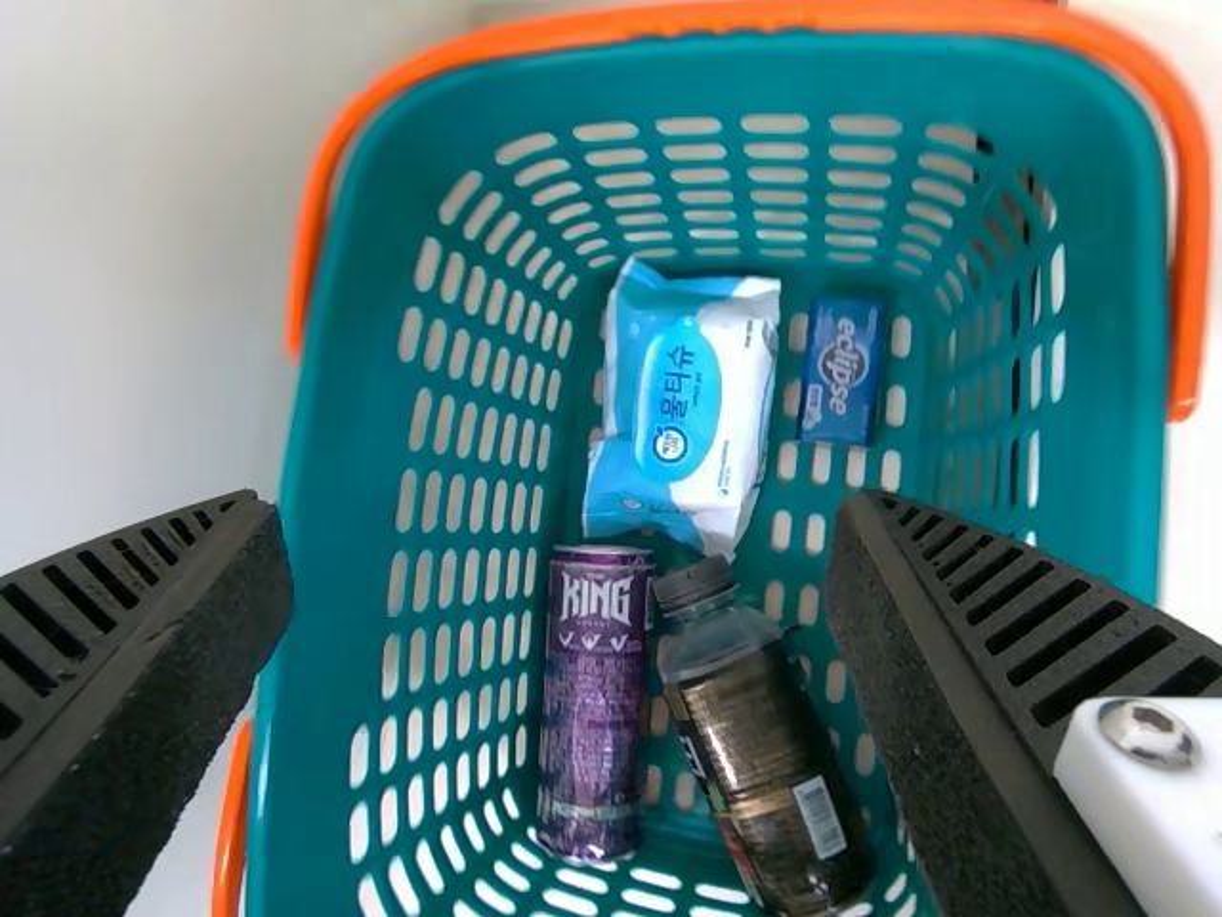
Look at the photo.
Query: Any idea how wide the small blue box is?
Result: Close to 0.036 m.
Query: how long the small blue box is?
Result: I'd put the small blue box at 0.075 m.
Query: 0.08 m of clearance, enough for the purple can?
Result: yes
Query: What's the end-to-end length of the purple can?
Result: I make the purple can about 0.151 m.
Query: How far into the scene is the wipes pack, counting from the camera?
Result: 0.375 m from the camera.
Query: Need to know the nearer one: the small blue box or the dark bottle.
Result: The dark bottle.
